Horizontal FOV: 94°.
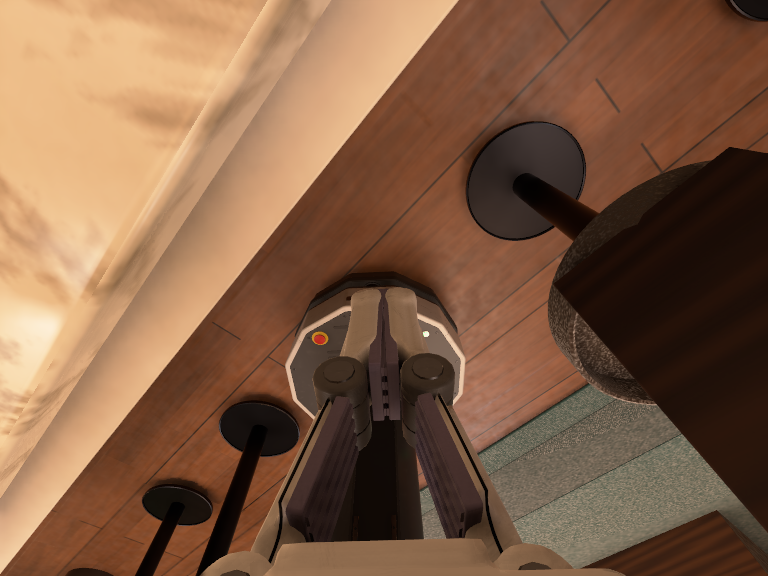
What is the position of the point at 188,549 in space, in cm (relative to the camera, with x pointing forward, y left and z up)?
(209.5, 113.4, -151.7)

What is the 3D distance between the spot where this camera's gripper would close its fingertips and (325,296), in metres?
1.030

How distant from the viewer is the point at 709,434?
246 millimetres

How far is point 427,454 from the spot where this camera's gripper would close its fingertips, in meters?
0.053

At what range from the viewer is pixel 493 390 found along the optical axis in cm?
149.5

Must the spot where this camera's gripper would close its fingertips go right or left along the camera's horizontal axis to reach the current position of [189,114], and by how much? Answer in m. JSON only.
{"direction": "left", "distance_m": 0.068}

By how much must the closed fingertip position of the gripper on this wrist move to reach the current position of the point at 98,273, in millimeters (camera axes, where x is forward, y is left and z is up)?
(21, 124, 23)

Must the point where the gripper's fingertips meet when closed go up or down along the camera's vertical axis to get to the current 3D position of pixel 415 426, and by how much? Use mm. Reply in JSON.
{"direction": "down", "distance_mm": 22}

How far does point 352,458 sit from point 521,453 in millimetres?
1837

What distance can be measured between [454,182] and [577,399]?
1062mm

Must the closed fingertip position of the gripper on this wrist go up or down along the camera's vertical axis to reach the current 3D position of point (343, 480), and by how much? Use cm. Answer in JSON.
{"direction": "down", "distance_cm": 3.1}

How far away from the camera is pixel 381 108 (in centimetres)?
98.5

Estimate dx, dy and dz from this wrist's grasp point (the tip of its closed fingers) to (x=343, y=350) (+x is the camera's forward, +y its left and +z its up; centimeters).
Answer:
(-1.6, 1.4, -0.3)

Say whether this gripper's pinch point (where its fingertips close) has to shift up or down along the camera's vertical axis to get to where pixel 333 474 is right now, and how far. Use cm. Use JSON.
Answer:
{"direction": "down", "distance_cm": 2.5}

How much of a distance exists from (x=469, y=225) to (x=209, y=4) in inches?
43.04

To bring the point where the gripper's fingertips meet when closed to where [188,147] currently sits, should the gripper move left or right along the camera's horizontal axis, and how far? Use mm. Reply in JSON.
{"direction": "left", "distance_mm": 73}

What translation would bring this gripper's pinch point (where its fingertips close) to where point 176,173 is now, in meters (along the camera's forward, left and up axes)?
(0.004, 0.080, 0.061)

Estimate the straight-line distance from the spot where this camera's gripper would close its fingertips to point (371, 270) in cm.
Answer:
109.2

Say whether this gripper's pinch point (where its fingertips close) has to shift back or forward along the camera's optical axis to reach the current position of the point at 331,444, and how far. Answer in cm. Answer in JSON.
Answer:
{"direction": "back", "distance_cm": 5.4}

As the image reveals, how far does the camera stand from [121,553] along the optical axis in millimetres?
2114
